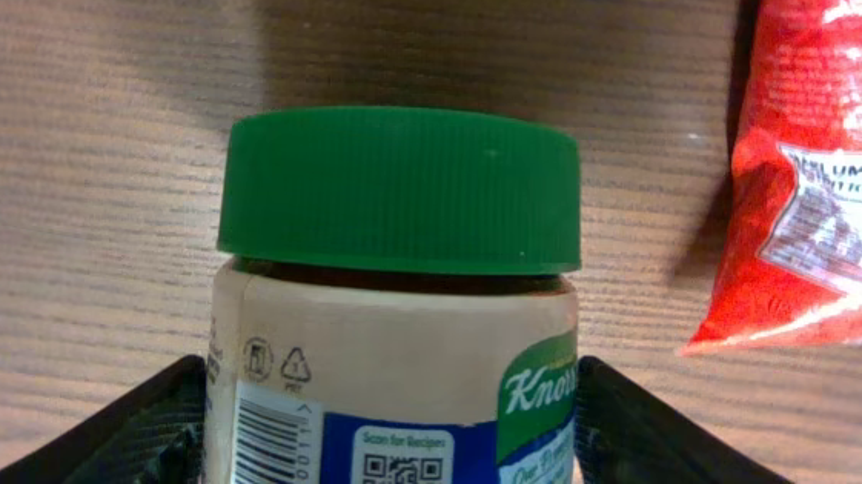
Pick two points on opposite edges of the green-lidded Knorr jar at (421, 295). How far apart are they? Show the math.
Physical span ≈ 5.7 cm
Opposite edges: (212, 295), (575, 295)
Span in the image = 575 - 212 = 363 px
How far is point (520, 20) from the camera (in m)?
0.12
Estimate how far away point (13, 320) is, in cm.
15.0
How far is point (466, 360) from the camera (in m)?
0.07
